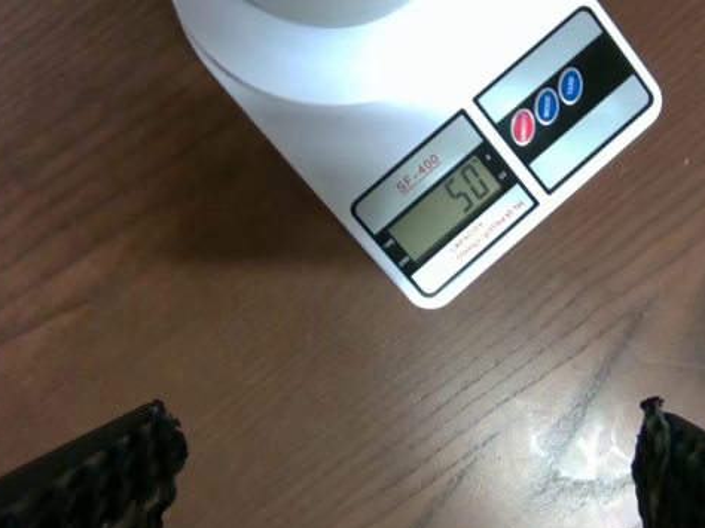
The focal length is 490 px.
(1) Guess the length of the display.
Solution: It measures roughly 5.1 centimetres.
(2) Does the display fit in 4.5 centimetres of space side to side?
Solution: yes
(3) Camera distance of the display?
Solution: Around 21.7 centimetres.
